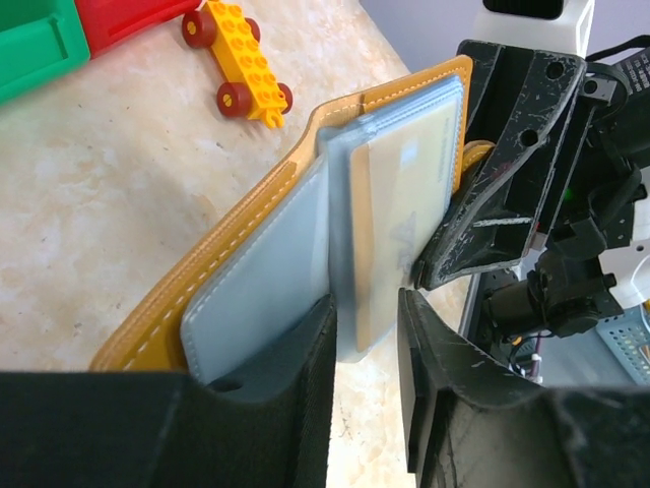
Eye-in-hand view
farthest of point column 349, row 90 and point column 70, row 292 ... point column 349, row 90
larger camera distance point column 555, row 307 or point column 565, row 39 ... point column 555, row 307
range to point column 211, row 83 (cm) ... 36.8
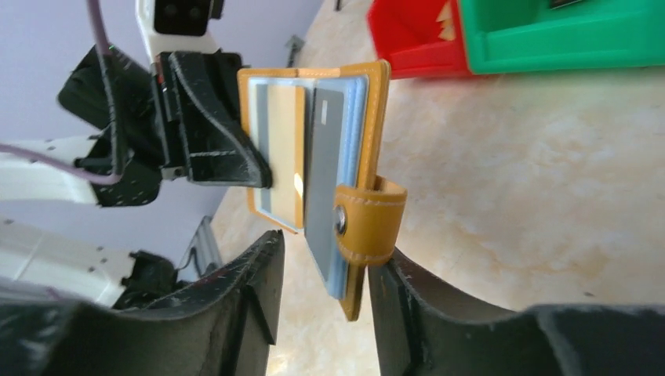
farthest of point column 27, row 203 and point column 594, row 291 ... point column 27, row 203
larger camera distance point column 488, row 355 or point column 276, row 228 ... point column 276, row 228
range to point column 184, row 283 (cm) ... 53.6
